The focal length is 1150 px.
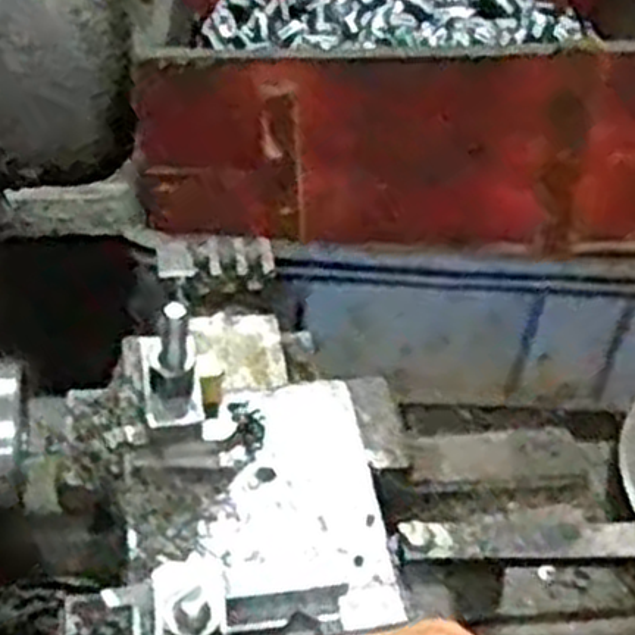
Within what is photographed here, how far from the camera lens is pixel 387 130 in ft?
2.317

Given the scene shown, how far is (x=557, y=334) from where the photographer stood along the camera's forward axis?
31.99 inches

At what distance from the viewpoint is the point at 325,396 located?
0.575 meters

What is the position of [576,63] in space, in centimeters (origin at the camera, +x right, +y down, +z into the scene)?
(15.3, -15.0, 68.1)

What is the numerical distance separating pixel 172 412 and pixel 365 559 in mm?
105

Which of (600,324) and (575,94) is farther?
(600,324)

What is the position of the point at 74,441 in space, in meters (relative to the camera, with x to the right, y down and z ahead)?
(-0.128, 0.065, 0.605)

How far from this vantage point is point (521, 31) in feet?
2.713

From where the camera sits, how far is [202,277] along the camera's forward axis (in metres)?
0.660

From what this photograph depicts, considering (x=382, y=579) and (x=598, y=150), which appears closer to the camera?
(x=382, y=579)

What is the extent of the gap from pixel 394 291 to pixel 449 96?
0.480ft

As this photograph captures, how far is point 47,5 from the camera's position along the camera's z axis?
70.2 cm

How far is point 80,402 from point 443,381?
11.87 inches

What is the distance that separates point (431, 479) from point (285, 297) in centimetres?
17.2

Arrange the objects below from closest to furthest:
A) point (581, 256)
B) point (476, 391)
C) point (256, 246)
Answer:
point (256, 246) → point (581, 256) → point (476, 391)

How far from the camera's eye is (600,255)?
0.766 m

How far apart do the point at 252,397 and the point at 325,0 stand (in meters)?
0.409

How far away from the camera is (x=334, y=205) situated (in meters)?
0.732

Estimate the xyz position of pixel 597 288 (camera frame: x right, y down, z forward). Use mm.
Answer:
(188, -20, 784)

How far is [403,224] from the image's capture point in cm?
74.9

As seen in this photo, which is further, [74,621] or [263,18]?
[263,18]

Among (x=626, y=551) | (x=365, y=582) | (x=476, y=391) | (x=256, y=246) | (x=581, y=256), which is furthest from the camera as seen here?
(x=476, y=391)

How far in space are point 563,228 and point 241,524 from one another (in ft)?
1.130
